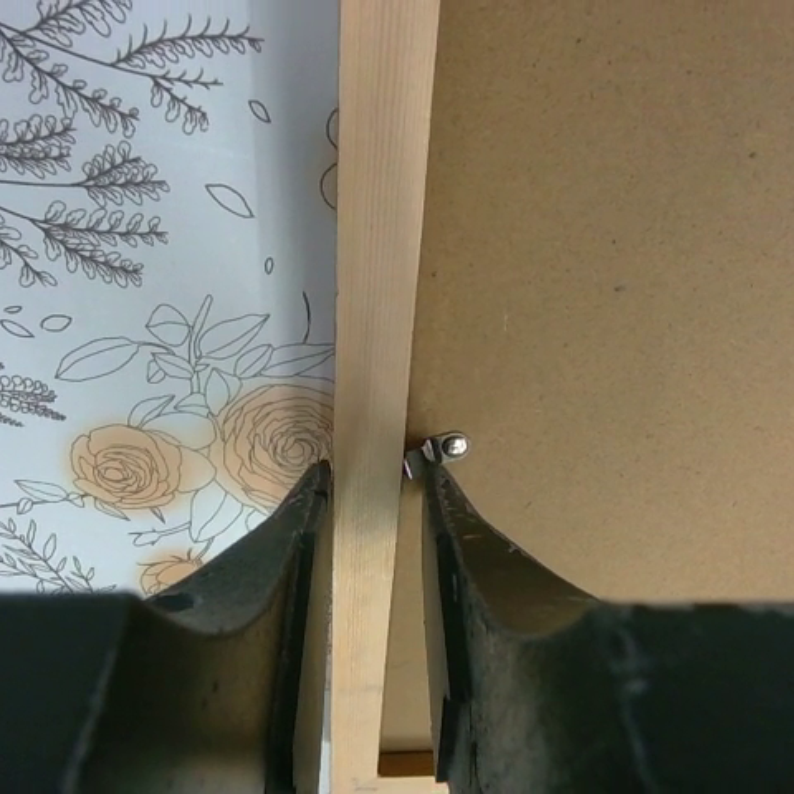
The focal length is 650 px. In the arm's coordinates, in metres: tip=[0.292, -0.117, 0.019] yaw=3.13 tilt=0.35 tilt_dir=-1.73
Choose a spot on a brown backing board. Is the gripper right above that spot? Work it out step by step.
Brown backing board: at (662, 323)
Where the gripper would land: (378, 484)
Offset right in the image ≈ 0.063 m
Offset up in the image ≈ 0.036 m
Image right, in the arm's axes = (cos(yaw), sin(yaw)) = (cos(3.13), sin(3.13)) = (-1.000, 0.012)
Image up, in the arm's axes = (-sin(yaw), cos(yaw)) = (-0.012, -1.000)
Move = offset right * image right + offset up * image up = 0.063 * (-1.000, 0.012) + 0.036 * (-0.012, -1.000) = (-0.063, -0.035) m
Goal = tip + move = (0.292, -0.117) + (-0.063, -0.035) = (0.229, -0.152) m
Length of the move = sqrt((-0.063)^2 + (-0.035)^2) = 0.072 m
Lined up (within 0.02 m)? 0.072 >= 0.02, so no
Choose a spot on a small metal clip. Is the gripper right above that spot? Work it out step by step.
Small metal clip: at (445, 447)
Where the gripper would land: (378, 484)
Offset right in the image ≈ 0.016 m
Offset up in the image ≈ 0.007 m
Image right, in the arm's axes = (cos(yaw), sin(yaw)) = (cos(3.13), sin(3.13)) = (-1.000, 0.012)
Image up, in the arm's axes = (-sin(yaw), cos(yaw)) = (-0.012, -1.000)
Move = offset right * image right + offset up * image up = 0.016 * (-1.000, 0.012) + 0.007 * (-0.012, -1.000) = (-0.016, -0.007) m
Goal = tip + move = (0.292, -0.117) + (-0.016, -0.007) = (0.276, -0.124) m
Length of the move = sqrt((-0.016)^2 + (-0.007)^2) = 0.017 m
Lined up (within 0.02 m)? 0.017 < 0.02, so yes
